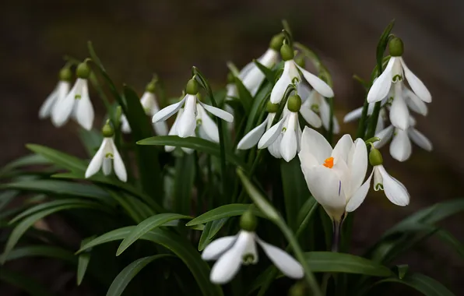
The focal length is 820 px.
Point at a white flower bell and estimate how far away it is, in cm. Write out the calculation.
Location: (246, 254)
Endpoints: (203, 251), (300, 265)
Size in the image = √((300 - 203)² + (265 - 251)²) = 98 px
Physical size ≈ 3.8 cm
Depth = focal length · physical size / size in the image = 820 · 3.8 / 98 = 31.8 cm
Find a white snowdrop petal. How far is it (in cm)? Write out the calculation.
Location: (282, 260)
Endpoints: (256, 239), (302, 276)
Size in the image = √((302 - 256)² + (276 - 239)²) = 59 px
Physical size ≈ 2.2 cm
Depth = focal length · physical size / size in the image = 820 · 2.2 / 59 = 30.6 cm
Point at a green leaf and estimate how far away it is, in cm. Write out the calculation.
Location: (192, 145)
Endpoints: (137, 142), (245, 165)
Size in the image = √((245 - 137)² + (165 - 142)²) = 110 px
Physical size ≈ 5.7 cm
Depth = focal length · physical size / size in the image = 820 · 5.7 / 110 = 42.5 cm
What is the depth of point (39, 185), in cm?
45.9
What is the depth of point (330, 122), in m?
0.449
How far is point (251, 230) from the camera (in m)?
0.320
